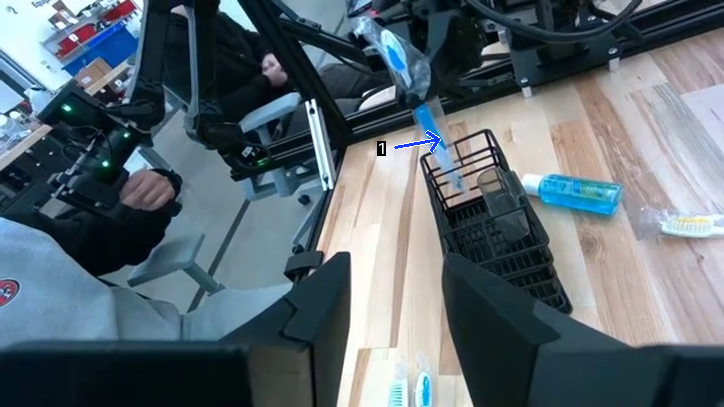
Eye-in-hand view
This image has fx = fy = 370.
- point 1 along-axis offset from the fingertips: 22cm.
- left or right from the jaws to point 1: Right.
